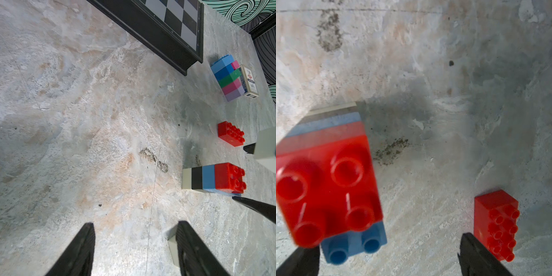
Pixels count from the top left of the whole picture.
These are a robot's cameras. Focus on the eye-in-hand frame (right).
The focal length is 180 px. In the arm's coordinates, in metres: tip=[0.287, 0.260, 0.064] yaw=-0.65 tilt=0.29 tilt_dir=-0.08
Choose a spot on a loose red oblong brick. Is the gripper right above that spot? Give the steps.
Loose red oblong brick: pixel (494, 220)
Where the gripper would land: (370, 181)
Offset right in the picture: about 0.104 m
Offset up in the picture: about -0.035 m
Picture right, in the arm's axes = (cos(yaw), sin(yaw)) = (cos(-0.65), sin(-0.65)) = (0.796, -0.605)
Picture up, in the arm's axes = (-sin(yaw), cos(yaw)) = (0.605, 0.796)
Move = offset right * picture right + offset up * picture up = 0.104 * (0.796, -0.605) + (-0.035) * (0.605, 0.796) = (0.062, -0.091) m
New position = tip + move = (0.287, 0.260) + (0.062, -0.091) = (0.349, 0.169) m
Distance to move = sqrt(0.062^2 + (-0.091)^2) = 0.110 m
Lined up (within 0.02 m)? 0.110 >= 0.02, so no
